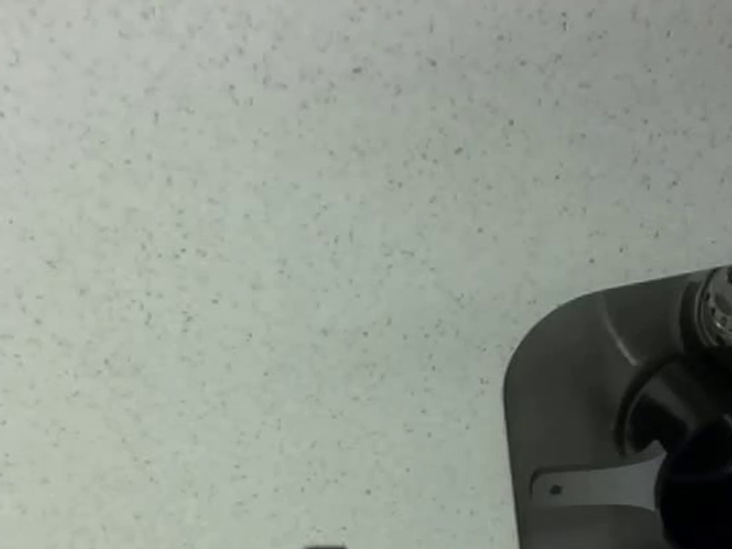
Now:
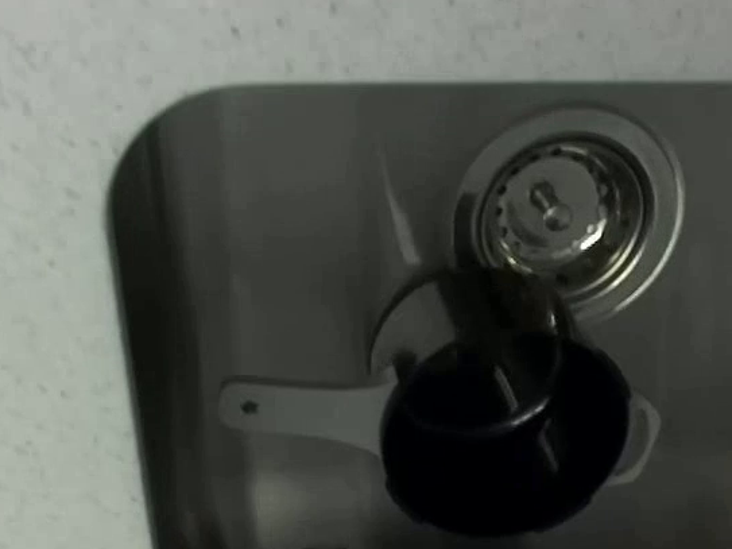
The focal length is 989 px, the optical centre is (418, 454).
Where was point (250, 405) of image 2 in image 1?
[555, 488]
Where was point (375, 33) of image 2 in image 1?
[684, 244]
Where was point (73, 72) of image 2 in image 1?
[488, 306]
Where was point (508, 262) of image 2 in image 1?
[722, 337]
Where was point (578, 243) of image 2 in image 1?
out of view
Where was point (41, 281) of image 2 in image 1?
[460, 439]
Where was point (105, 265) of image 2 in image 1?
[503, 422]
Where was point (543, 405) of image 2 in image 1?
out of view
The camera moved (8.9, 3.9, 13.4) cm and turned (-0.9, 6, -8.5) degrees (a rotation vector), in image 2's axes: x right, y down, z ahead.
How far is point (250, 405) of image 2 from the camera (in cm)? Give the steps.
Match in image 1: (555, 488)
Lens distortion: small
Corrected for the turn = (555, 488) rotated by (0.9, -6, 8.5) degrees = (446, 484)
Parallax in x = 446 - 250 = 196 px
Pixels from centre = 446 - 418 = 28 px
Depth = (focal length * move right - pixels from centre * move ahead) / parallax = (989 * 8.9 - 28 * 13.4) / 196 = (8802.1 - 375.2) / 196 = 8426.9 / 196 = 43.0 cm
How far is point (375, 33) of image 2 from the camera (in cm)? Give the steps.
Match in image 1: (684, 244)
Lens distortion: small
Corrected for the turn = (684, 244) rotated by (0.9, -6, 8.5) degrees = (605, 266)
Parallax in y = 266 - 33 = 233 px
Pixels from centre = 266 - 454 = -188 px
Depth = (focal length * move down - pixels from centre * move ahead) / parallax = (989 * 3.9 - (-188) * 13.4) / 233 = (3857.1 - (-2519.2)) / 233 = 6376.3 / 233 = 27.4 cm
